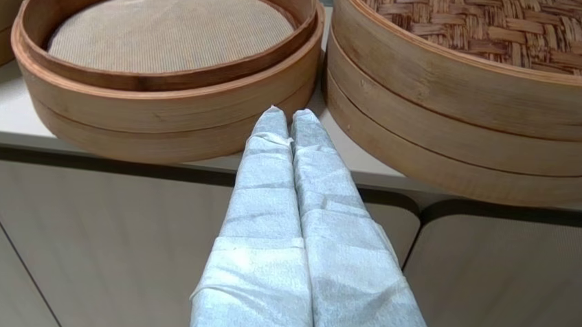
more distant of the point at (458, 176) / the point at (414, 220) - the point at (414, 220)
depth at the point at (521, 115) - 286 mm
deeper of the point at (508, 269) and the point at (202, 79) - the point at (508, 269)
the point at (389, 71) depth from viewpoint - 308 mm
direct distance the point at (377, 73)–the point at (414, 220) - 135 mm
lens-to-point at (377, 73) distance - 318 mm
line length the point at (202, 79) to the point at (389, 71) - 129 mm
